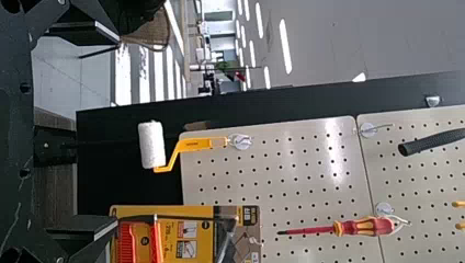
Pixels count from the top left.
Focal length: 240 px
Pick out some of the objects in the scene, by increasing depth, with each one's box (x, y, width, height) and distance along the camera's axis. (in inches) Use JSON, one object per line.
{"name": "red yellow screwdriver", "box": [277, 217, 118, 20], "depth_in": 15.7}
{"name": "white paint roller", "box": [138, 121, 29, 48], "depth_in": 16.4}
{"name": "yellow tool package", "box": [111, 206, 151, 57], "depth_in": 16.7}
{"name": "black tube", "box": [398, 128, 67, 29], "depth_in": 17.6}
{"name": "beige pegboard", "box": [358, 106, 107, 157], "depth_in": 19.9}
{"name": "beige pegboard", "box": [181, 117, 201, 146], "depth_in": 20.1}

